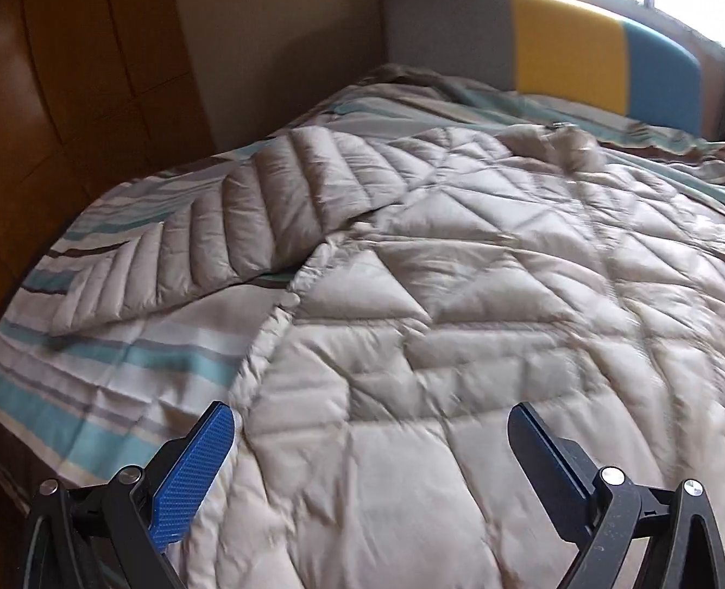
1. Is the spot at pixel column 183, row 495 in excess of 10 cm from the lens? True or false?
false
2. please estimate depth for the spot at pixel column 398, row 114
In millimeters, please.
629 mm
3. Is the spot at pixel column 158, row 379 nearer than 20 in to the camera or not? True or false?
true
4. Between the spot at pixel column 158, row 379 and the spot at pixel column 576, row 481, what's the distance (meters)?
0.273 m
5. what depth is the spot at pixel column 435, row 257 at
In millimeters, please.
218 mm
